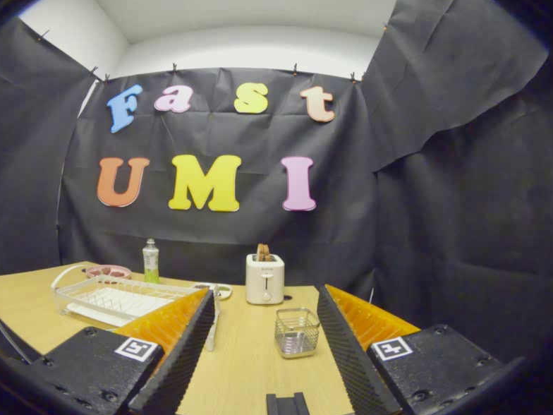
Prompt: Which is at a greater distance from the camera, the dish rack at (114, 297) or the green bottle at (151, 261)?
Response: the green bottle

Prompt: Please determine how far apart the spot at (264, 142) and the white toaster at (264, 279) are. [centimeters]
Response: about 81.2cm

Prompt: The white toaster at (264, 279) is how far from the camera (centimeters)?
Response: about 68.6cm

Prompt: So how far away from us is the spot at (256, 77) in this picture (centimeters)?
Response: about 120.7cm

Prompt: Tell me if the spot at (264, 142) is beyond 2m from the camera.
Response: no

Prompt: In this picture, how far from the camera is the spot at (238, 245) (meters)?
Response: about 1.048m

